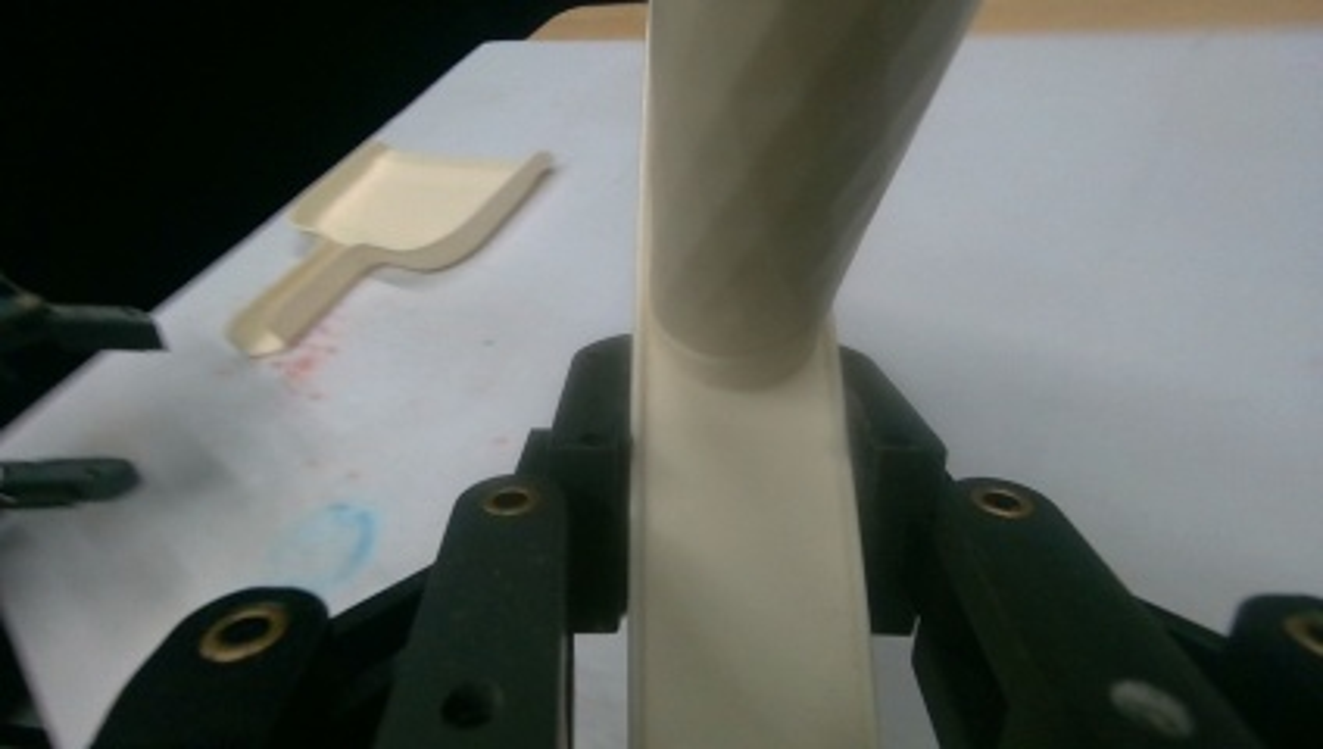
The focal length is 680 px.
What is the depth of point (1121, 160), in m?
0.269
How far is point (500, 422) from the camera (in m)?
0.285
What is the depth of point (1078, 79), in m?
0.311
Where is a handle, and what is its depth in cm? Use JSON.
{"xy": [291, 304], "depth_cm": 37.1}
